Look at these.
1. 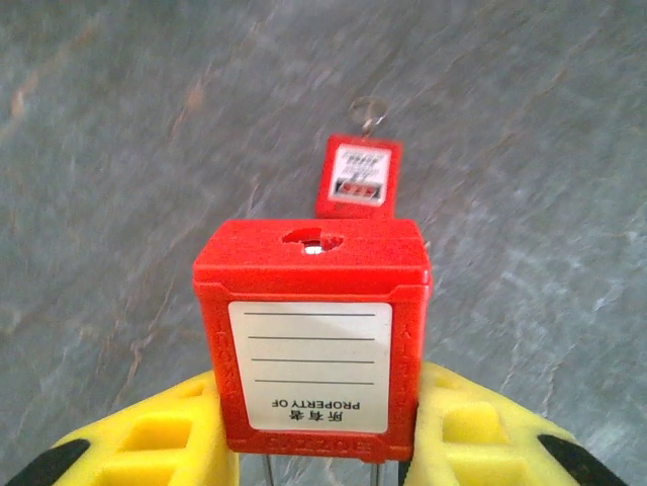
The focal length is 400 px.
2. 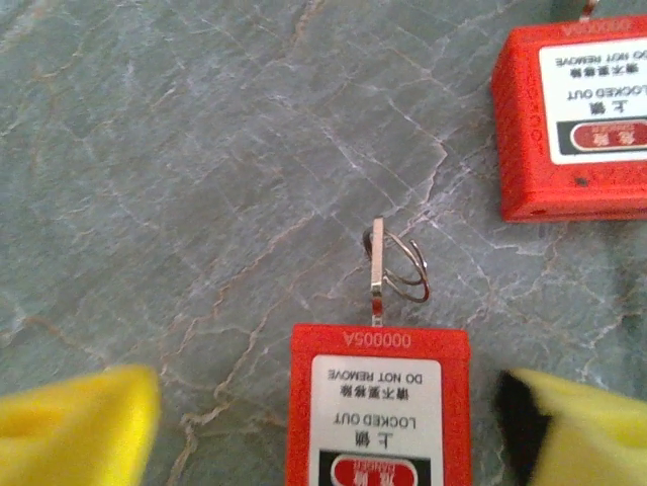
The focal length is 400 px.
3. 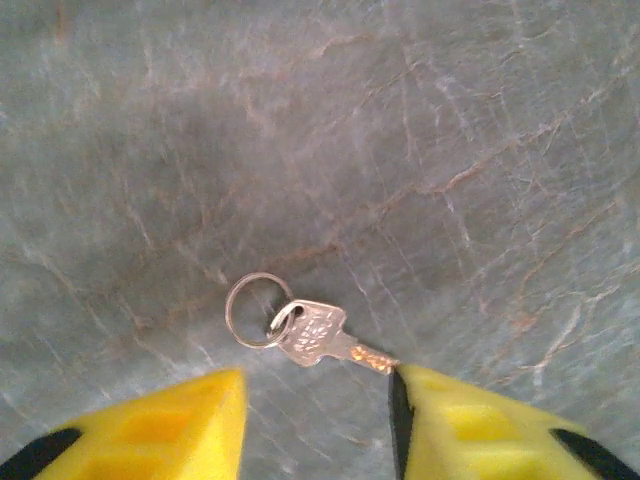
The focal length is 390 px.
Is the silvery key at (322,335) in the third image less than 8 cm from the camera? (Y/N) N
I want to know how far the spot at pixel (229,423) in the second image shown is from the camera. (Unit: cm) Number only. 10.7
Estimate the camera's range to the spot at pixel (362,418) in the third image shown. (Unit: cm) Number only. 14.5
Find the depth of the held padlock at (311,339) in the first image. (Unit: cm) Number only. 6.6
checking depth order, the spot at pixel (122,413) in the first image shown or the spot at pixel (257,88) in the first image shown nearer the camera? spot at pixel (122,413) in the first image shown
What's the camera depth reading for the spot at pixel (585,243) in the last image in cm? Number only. 16.8
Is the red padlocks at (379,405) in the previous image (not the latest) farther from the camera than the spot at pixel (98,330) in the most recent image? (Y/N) N
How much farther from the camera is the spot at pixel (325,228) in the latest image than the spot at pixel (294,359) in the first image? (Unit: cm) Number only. 5.7
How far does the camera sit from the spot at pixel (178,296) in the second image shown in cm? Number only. 11.8
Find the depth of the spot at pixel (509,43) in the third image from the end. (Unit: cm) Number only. 25.3
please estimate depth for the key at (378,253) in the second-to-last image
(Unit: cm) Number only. 10.9
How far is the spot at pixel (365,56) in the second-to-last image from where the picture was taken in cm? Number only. 12.6
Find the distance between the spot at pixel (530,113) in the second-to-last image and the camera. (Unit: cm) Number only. 9.2
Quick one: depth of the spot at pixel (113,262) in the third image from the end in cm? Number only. 21.0
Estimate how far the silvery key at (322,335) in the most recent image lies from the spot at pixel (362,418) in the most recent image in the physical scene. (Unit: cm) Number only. 3.9
